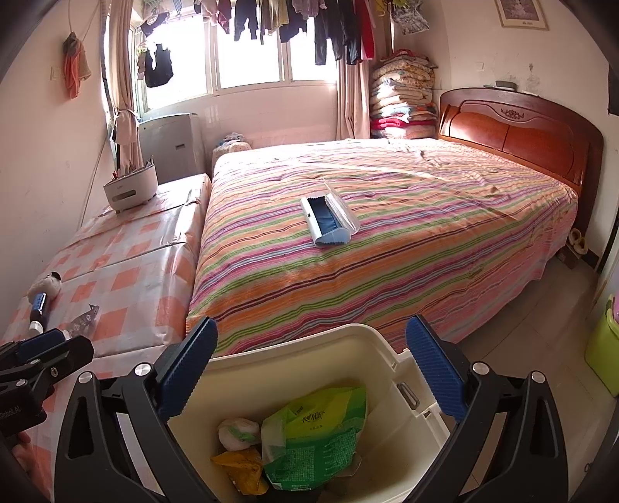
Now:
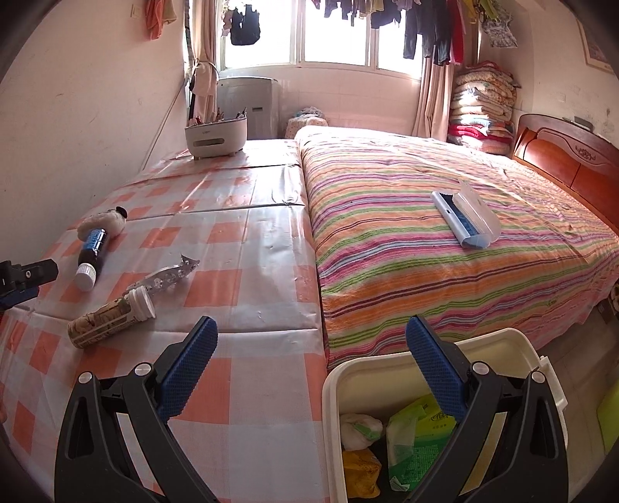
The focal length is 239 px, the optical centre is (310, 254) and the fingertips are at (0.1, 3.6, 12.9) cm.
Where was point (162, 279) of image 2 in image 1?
[78, 323]
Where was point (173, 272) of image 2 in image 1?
[84, 317]
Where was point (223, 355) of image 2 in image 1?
[108, 370]
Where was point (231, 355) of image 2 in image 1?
[112, 370]
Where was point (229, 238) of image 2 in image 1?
[125, 283]
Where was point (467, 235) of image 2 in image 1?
[319, 235]
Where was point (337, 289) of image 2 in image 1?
[196, 311]
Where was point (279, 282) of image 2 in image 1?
[146, 313]
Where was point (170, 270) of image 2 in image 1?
[82, 316]
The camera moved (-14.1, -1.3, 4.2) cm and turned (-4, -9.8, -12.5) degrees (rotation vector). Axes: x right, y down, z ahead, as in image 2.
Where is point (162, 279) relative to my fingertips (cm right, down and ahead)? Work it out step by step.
Match in image 1: (78, 323)
Lens distortion: too large to triangulate
Estimated depth ≈ 21.6 cm
Right of the camera ≈ -15.6 cm
Down from the camera ≈ 2.6 cm
Offset = (right, down, depth) - fingertips = (-15.6, 2.6, 21.6) - (0.1, 3.6, 12.9) = (-15.7, -1.0, 8.7) cm
Between the fingers? no
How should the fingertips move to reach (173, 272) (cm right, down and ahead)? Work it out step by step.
Match in image 1: (84, 317)
Lens distortion: too large to triangulate
Estimated depth ≈ 22.1 cm
Right of the camera ≈ -14.4 cm
Down from the camera ≈ 1.9 cm
Offset = (right, down, depth) - fingertips = (-14.4, 1.9, 22.1) - (0.1, 3.6, 12.9) = (-14.5, -1.7, 9.2) cm
Between the fingers? no
